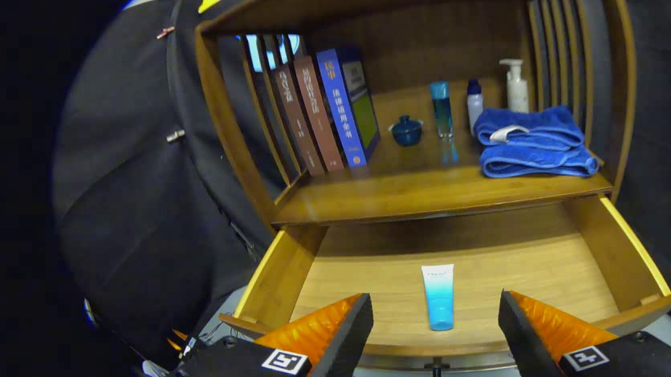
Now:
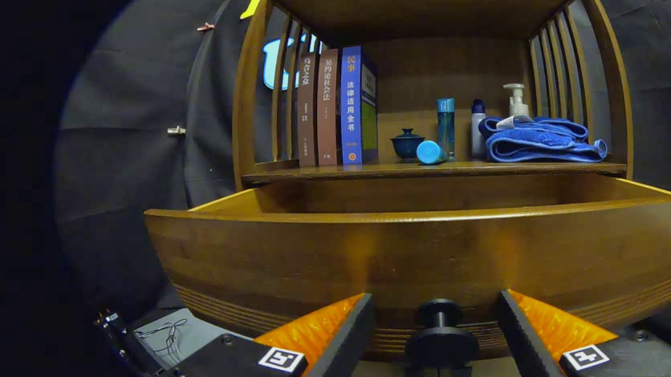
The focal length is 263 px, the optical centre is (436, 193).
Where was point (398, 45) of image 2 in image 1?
[378, 21]
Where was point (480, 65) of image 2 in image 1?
[472, 35]
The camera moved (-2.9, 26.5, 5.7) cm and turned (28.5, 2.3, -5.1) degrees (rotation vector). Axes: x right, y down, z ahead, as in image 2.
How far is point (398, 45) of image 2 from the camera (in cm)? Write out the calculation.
Same point in image 1: (378, 21)
Lens distortion: too large to triangulate
Depth by eye ≈ 60.4 cm
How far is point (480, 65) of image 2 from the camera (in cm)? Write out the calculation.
Same point in image 1: (472, 35)
Lens distortion: too large to triangulate
Depth by eye ≈ 61.9 cm
